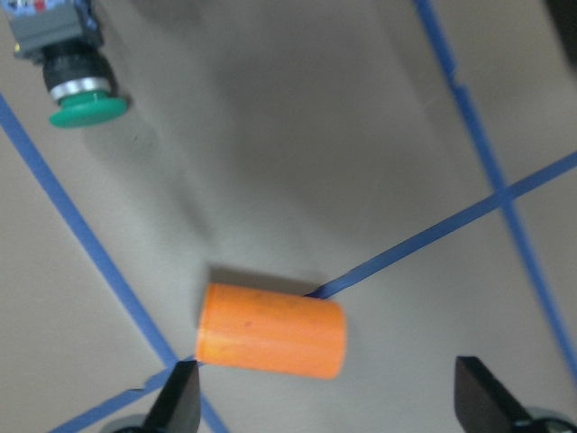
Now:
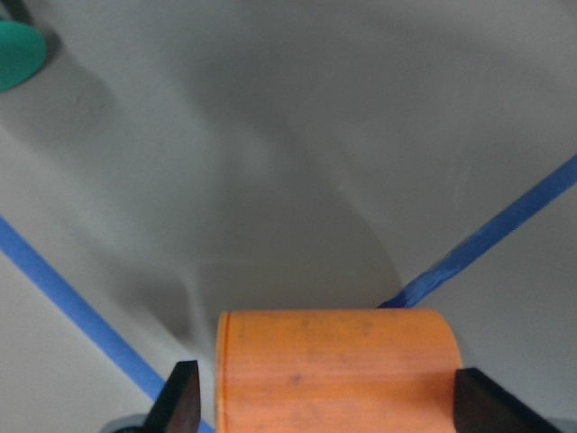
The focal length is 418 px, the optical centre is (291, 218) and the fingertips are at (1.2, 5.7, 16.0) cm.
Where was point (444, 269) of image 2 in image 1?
[349, 278]
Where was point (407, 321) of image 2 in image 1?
[317, 304]
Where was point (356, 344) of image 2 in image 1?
[285, 311]
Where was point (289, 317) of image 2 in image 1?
[250, 291]
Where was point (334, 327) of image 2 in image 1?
[274, 300]
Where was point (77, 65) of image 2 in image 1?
[139, 117]
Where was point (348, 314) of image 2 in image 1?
[284, 295]
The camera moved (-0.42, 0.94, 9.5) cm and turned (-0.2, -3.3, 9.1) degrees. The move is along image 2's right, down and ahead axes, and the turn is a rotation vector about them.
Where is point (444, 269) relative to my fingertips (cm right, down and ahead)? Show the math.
Match in image 1: (349, 278)
Lens distortion: small
With the camera's turn undone = (349, 278) rotated by (0.2, 3.3, -9.1) degrees = (382, 265)
Parallax in x = 382 - 444 = -62 px
Pixels from centre = 382 - 291 = 91 px
Depth = (focal length * move right - pixels from centre * move ahead) / parallax = (418 * (-0.42) - 91 * 9.5) / (-62) = (-175.56 - 864.5) / (-62) = -1040.06 / (-62) = 16.8 cm
Right of the camera = (x - centre x) * depth / focal length = (444 - 291) * 16.8 / 418 = 6.1 cm
Down from the camera = (y - centre y) * depth / focal length = (269 - 218) * 16.8 / 418 = 2.0 cm
Offset = (right, down, depth) - fingertips = (6.1, 2.0, 16.8) - (1.2, 5.7, 16.0) = (4.9, -3.7, 0.8) cm
Between the fingers? no
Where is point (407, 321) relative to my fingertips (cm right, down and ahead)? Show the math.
Match in image 1: (317, 304)
Lens distortion: small
With the camera's turn undone = (317, 304) rotated by (0.2, 3.3, -9.1) degrees = (354, 296)
Parallax in x = 354 - 407 = -53 px
Pixels from centre = 354 - 291 = 63 px
Depth = (focal length * move right - pixels from centre * move ahead) / parallax = (418 * (-0.42) - 63 * 9.5) / (-53) = (-175.56 - 598.5) / (-53) = -774.06 / (-53) = 14.6 cm
Right of the camera = (x - centre x) * depth / focal length = (407 - 291) * 14.6 / 418 = 4.1 cm
Down from the camera = (y - centre y) * depth / focal length = (321 - 218) * 14.6 / 418 = 3.6 cm
Offset = (right, down, depth) - fingertips = (4.1, 3.6, 14.6) - (1.2, 5.7, 16.0) = (2.9, -2.1, -1.4) cm
Between the fingers? no
